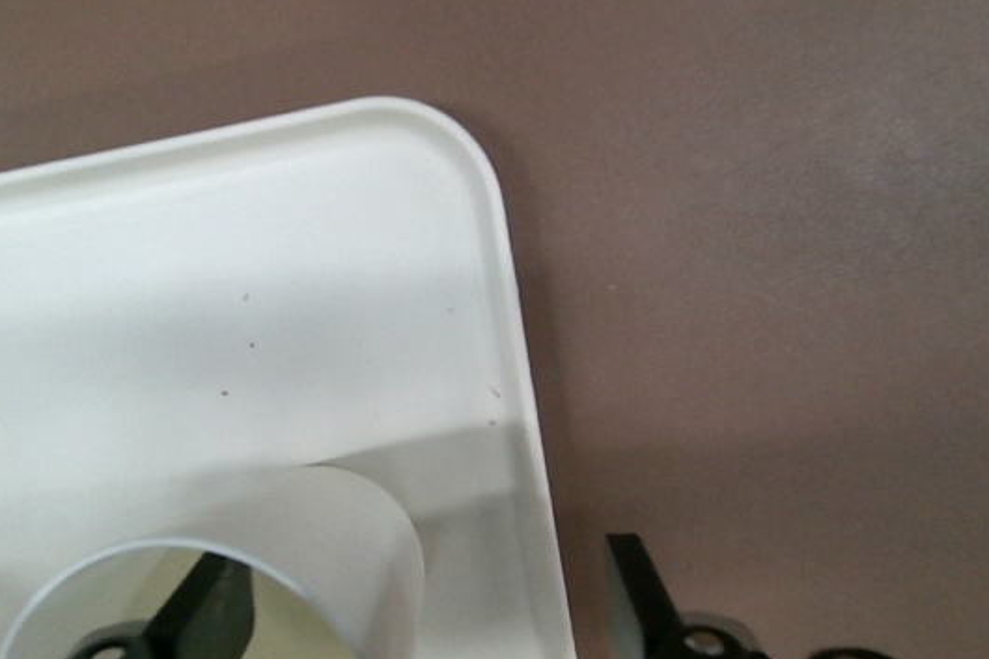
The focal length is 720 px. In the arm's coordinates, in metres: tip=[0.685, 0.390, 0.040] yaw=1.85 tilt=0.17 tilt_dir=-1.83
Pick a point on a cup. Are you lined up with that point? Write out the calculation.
Cup: pixel (312, 547)
Spot straight below the gripper: (455, 502)
Offset right in the picture ≈ -0.022 m
Offset up in the picture ≈ 0.008 m (measured in the arm's xy plane; from this camera angle, the point appears below the landing spot)
Picture right, in the arm's axes = (cos(yaw), sin(yaw)) = (cos(1.85), sin(1.85)) = (-0.276, 0.961)
Picture up, in the arm's axes = (-sin(yaw), cos(yaw)) = (-0.961, -0.276)
Move = offset right * picture right + offset up * picture up = -0.022 * (-0.276, 0.961) + 0.008 * (-0.961, -0.276) = (-0.002, -0.023) m
Target = tip + move = (0.685, 0.390) + (-0.002, -0.023) = (0.683, 0.367) m
Length of the move = sqrt((-0.002)^2 + (-0.023)^2) = 0.023 m
Lined up (within 0.02 m)? 0.023 >= 0.02, so no
